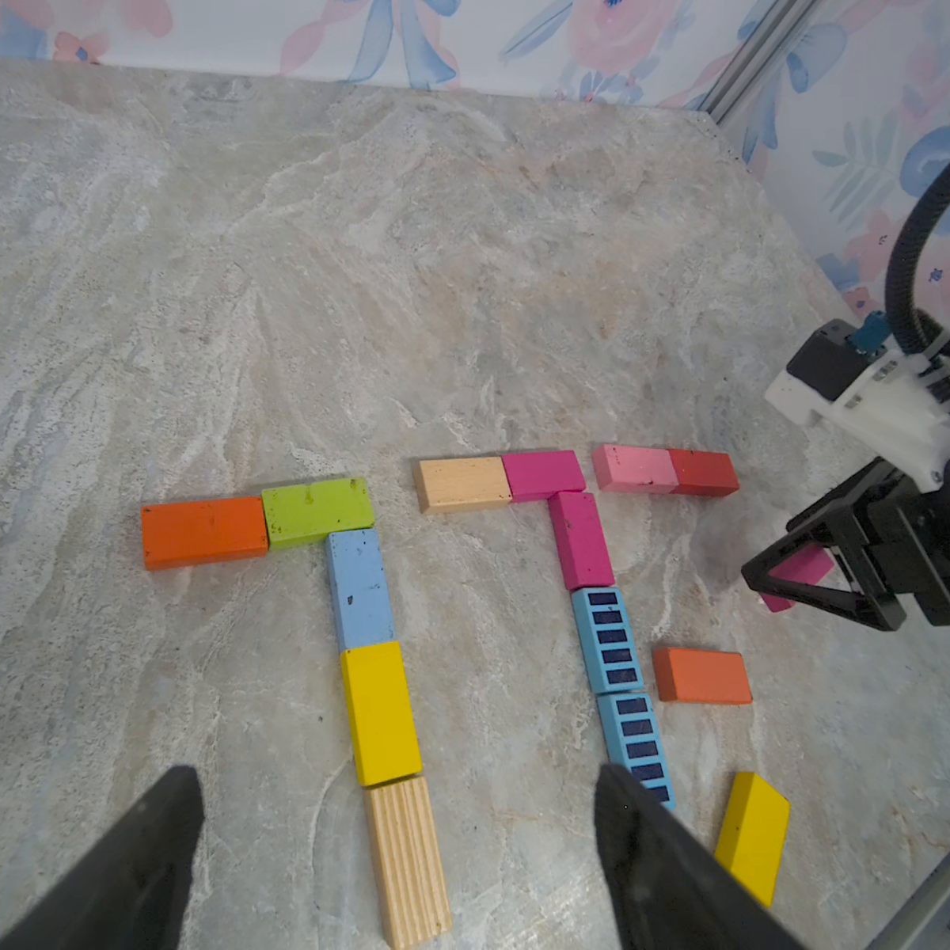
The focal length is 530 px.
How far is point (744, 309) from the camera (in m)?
0.538
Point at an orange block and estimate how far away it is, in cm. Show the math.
Position in the image: (192, 532)
Edges: (201, 501), (207, 562)
Span in pixels = √((207 - 201)² + (562 - 501)²) = 61 px
Physical span ≈ 3.1 cm
Depth = focal length · physical span / span in pixels = 530 · 3.1 / 61 = 26.9 cm
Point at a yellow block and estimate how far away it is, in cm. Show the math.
Position in the image: (752, 842)
Edges: (722, 831), (784, 845)
Span in pixels = √((784 - 722)² + (845 - 831)²) = 64 px
Physical span ≈ 3.6 cm
Depth = focal length · physical span / span in pixels = 530 · 3.6 / 64 = 29.8 cm
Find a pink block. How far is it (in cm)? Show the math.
Position in the image: (572, 506)
Edges: (570, 492), (590, 586)
Span in pixels = √((590 - 570)² + (586 - 492)²) = 96 px
Physical span ≈ 5.9 cm
Depth = focal length · physical span / span in pixels = 530 · 5.9 / 96 = 32.6 cm
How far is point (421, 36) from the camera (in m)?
0.513
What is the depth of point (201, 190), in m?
0.390
